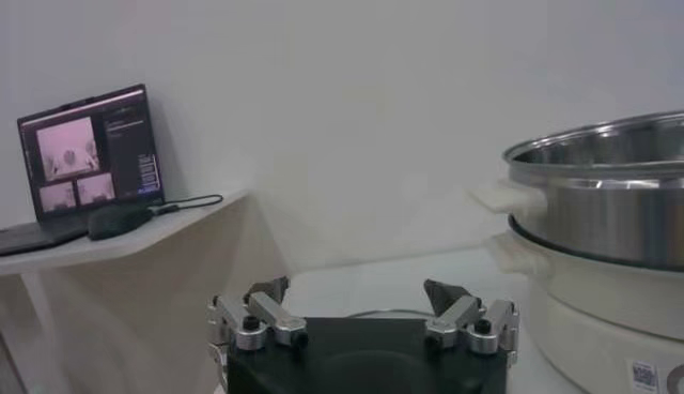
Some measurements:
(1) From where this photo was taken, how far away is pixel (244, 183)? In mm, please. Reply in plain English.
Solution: It's 768 millimetres away.
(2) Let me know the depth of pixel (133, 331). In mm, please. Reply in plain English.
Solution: It's roughly 912 millimetres from the lens.
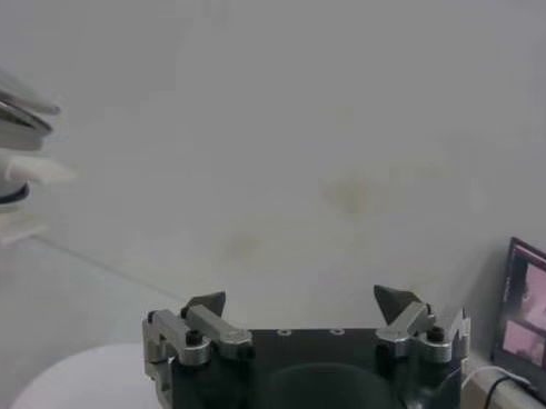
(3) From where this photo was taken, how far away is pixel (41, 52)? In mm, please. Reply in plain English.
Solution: It's 653 millimetres away.
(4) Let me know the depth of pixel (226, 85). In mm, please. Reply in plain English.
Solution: It's roughly 672 millimetres from the lens.
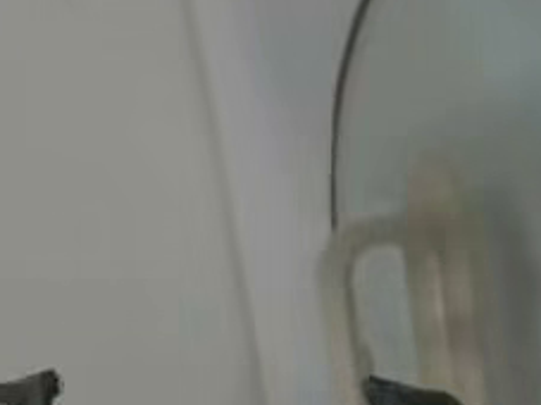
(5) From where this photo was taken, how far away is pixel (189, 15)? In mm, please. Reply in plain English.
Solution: It's 595 millimetres away.
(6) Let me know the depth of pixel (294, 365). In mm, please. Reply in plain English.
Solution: It's roughly 535 millimetres from the lens.
